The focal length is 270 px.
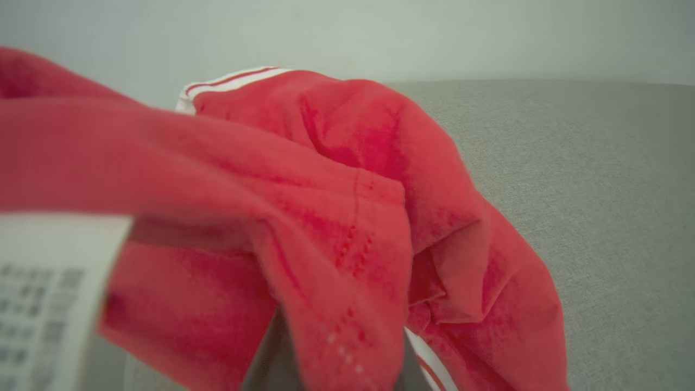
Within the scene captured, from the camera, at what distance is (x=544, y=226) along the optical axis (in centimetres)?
18.4

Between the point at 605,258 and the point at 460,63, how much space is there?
320 millimetres

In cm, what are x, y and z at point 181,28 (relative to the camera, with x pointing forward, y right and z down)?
(28.9, -18.8, -21.1)

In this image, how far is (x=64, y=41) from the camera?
27.1 centimetres

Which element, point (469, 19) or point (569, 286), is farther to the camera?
point (469, 19)

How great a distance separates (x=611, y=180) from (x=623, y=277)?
0.094m

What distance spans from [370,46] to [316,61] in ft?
0.237

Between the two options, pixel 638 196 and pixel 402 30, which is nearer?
pixel 638 196

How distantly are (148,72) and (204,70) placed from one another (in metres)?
0.067

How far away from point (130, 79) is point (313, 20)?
0.240 metres

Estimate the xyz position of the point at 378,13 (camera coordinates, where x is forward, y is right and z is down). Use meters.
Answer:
(0.310, 0.035, -0.241)

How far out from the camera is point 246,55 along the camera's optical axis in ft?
1.071

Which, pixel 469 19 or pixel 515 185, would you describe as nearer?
pixel 515 185

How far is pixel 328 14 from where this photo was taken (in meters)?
0.304

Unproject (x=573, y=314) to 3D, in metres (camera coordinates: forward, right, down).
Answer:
(0.153, 0.134, 0.058)

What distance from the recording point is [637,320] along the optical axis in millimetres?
152

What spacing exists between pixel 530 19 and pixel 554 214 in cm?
30.2

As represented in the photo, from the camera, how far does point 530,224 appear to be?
18.5 cm

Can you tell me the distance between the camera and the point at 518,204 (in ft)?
0.633

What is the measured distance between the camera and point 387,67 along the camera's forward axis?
0.367 m

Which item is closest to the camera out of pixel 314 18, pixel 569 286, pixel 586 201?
pixel 569 286

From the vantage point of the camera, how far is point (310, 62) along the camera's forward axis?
1.135 ft

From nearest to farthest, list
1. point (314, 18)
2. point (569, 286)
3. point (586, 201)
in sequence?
point (569, 286)
point (586, 201)
point (314, 18)
